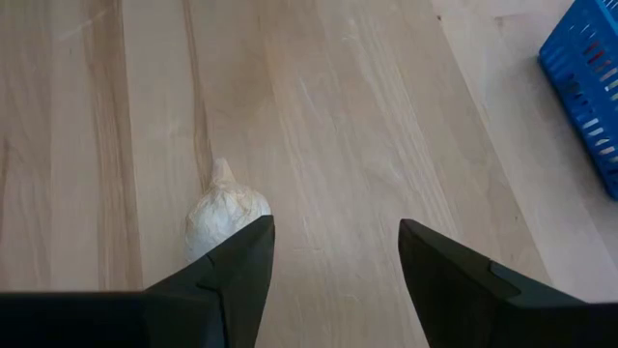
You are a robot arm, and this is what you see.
the blue basket located at [577, 56] horizontal side vs hand: Right
the blue basket located at [577, 56] approach depth from the gripper tips: 12.7 cm
